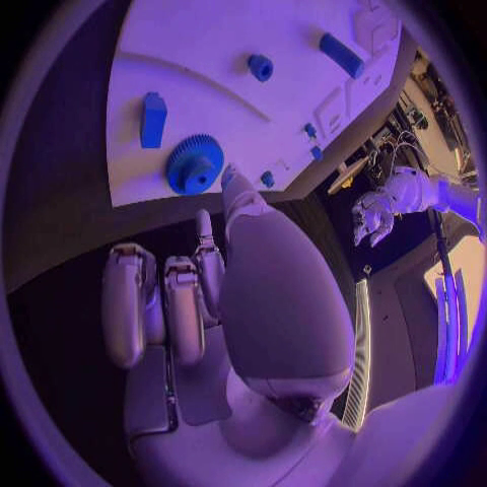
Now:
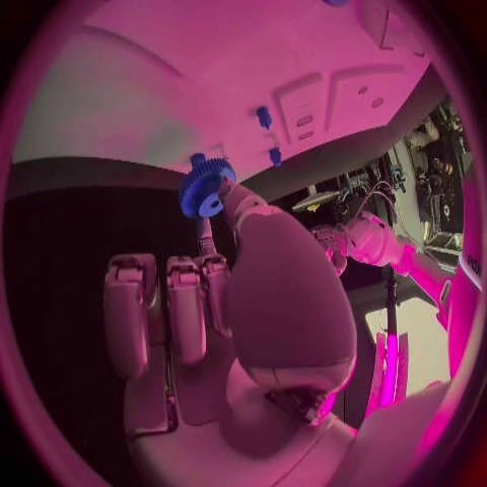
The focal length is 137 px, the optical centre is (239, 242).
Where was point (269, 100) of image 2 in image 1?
[312, 118]
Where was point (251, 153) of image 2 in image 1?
[299, 157]
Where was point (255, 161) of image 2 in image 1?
[302, 161]
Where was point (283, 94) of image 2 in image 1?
[321, 111]
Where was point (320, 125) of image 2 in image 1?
[343, 116]
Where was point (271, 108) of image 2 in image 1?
[313, 122]
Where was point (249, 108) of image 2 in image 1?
[301, 127]
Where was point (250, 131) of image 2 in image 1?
[300, 142]
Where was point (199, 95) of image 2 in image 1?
[275, 131]
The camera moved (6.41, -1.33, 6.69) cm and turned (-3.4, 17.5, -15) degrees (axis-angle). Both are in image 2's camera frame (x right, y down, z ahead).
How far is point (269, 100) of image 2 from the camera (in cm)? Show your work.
Same point in image 1: (312, 118)
Lens distortion: too large to triangulate
Estimated depth ~ 11.4 cm
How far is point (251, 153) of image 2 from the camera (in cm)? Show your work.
Same point in image 1: (299, 157)
Lens distortion: too large to triangulate
Estimated depth ~ 21.3 cm
